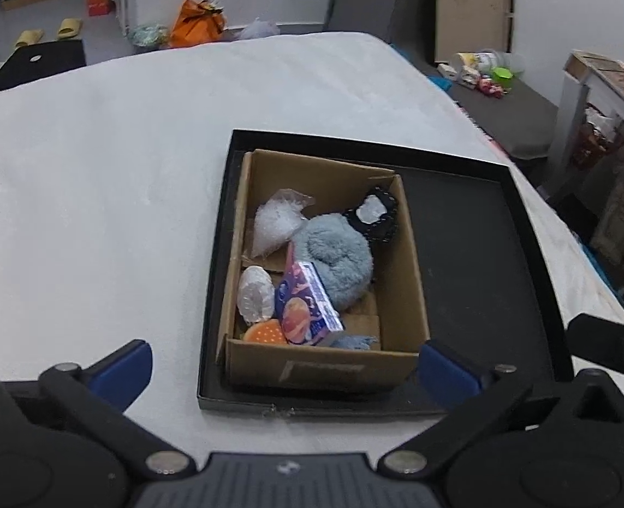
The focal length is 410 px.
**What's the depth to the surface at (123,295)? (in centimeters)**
36.2 cm

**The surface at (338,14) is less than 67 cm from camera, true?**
no

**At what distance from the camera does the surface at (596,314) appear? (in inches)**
17.8 in

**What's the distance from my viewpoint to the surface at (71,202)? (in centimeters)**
41.6 cm

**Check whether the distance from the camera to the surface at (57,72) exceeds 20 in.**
yes

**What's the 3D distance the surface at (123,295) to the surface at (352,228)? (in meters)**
0.230 m

